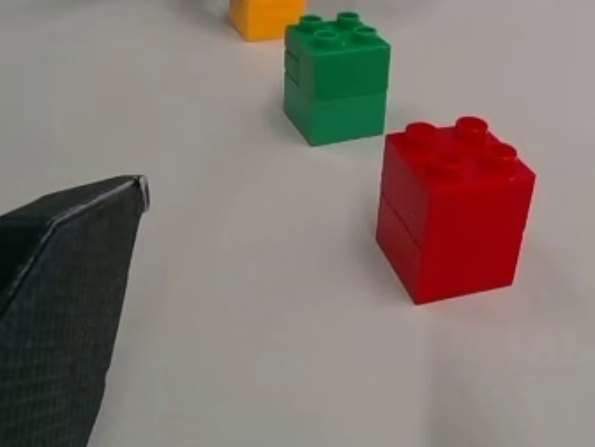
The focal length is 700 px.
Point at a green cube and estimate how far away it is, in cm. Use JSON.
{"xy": [339, 57], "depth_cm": 25.4}
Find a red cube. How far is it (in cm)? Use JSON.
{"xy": [456, 186], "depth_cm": 17.7}
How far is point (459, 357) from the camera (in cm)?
17.4
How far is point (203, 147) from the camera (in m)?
0.258
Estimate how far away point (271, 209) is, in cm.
22.6
